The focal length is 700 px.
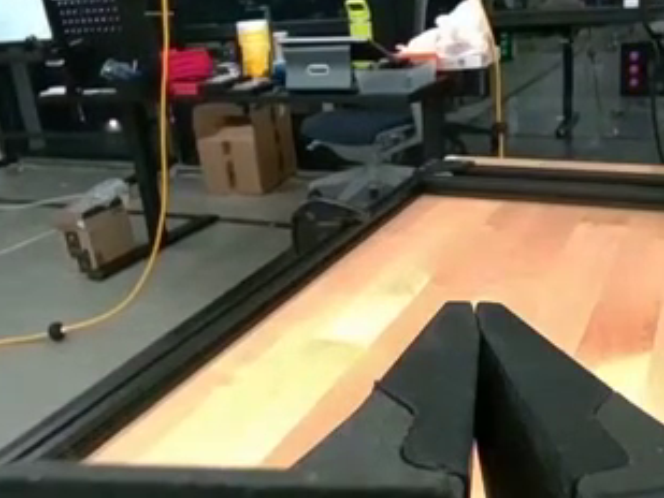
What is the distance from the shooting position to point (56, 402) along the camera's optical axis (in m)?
2.126

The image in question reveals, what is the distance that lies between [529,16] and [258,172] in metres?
1.631

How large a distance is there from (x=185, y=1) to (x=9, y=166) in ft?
7.091

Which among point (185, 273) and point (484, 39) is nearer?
point (484, 39)

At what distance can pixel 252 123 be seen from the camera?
12.283 ft

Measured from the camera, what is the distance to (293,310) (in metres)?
0.574

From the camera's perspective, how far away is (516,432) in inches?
2.90

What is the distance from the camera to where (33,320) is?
266.6 cm

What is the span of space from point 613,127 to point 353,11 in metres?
1.658

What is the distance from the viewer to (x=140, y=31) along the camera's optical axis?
7.734 ft

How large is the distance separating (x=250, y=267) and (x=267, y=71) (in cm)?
84.2

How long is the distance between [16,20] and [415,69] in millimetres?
2709

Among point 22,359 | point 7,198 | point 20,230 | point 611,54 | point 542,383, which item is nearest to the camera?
point 542,383

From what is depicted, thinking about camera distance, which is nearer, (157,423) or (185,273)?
(157,423)

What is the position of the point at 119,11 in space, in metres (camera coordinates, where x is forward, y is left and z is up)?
(2.376, 0.705, 0.799)

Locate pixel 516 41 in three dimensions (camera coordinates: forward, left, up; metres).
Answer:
(3.386, -0.937, 1.048)

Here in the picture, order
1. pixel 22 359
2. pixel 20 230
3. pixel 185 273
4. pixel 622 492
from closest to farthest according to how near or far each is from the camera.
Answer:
pixel 622 492
pixel 22 359
pixel 185 273
pixel 20 230

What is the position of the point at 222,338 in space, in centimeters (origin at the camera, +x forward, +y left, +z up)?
(52.5, 7.8, -6.5)

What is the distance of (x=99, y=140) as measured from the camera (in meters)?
4.720

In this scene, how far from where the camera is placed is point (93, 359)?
2.336m

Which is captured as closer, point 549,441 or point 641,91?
point 549,441

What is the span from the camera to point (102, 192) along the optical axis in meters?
3.202

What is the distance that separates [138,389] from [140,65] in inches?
83.63
